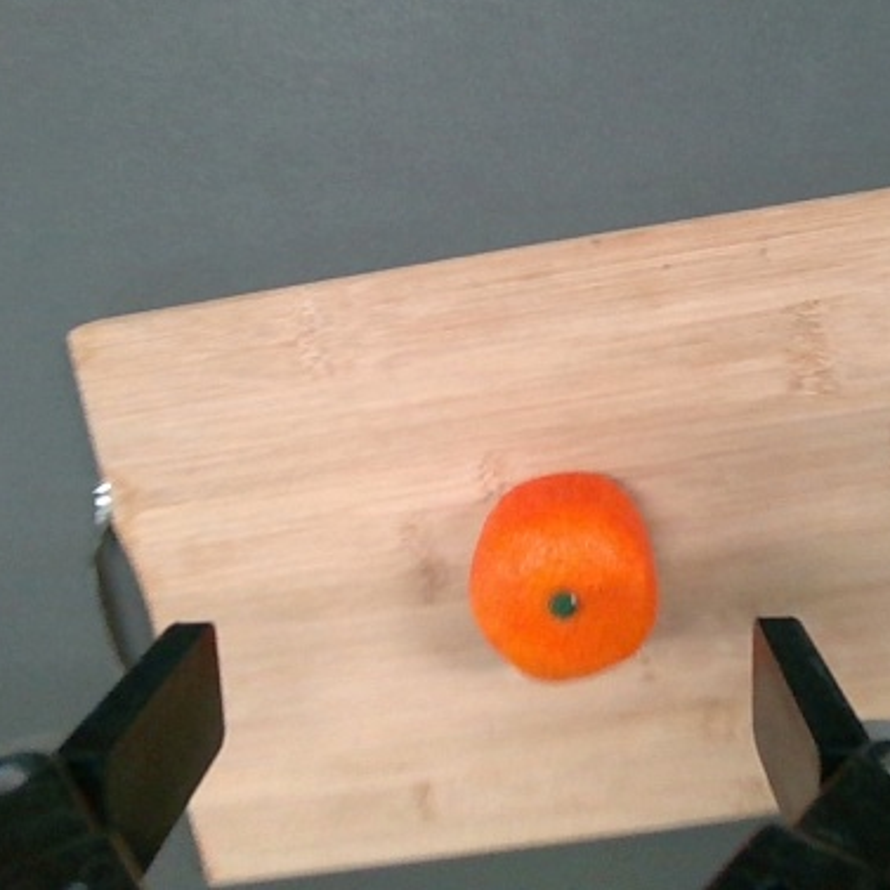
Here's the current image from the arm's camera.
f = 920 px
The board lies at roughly 34.8 centimeters from the camera.
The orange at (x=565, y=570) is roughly 6.1 centimeters across.
